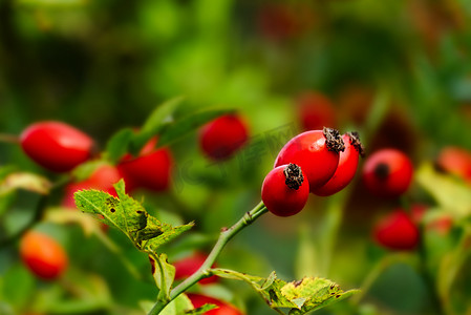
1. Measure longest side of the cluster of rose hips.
2.6cm
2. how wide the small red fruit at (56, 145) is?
1.4cm
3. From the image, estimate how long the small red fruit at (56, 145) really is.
2.0cm
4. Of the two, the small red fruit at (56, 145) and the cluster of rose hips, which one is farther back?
the small red fruit
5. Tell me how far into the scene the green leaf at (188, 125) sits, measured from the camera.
28.4cm
